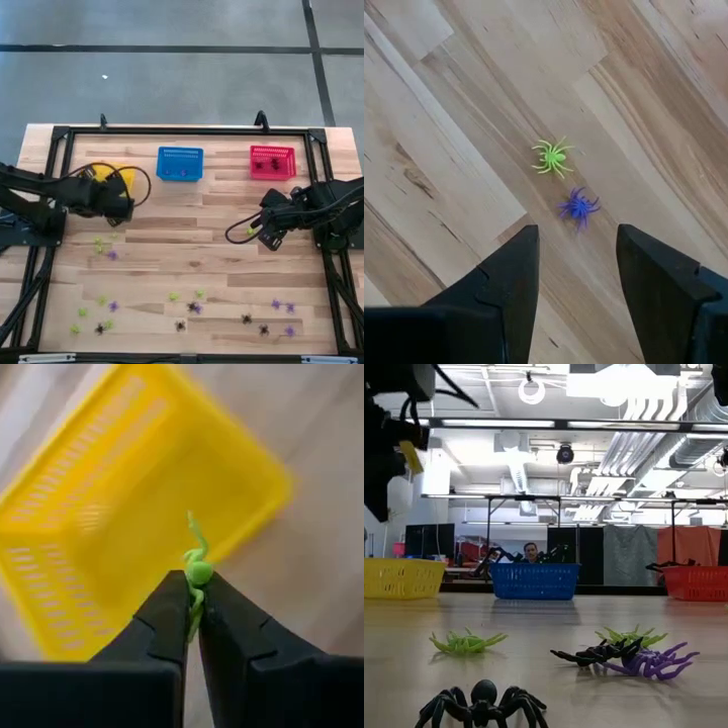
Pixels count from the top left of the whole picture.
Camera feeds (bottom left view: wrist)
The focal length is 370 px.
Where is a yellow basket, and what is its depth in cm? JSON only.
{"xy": [133, 546], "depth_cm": 24.1}
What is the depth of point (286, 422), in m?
0.208
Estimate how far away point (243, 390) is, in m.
0.219
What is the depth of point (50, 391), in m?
0.284
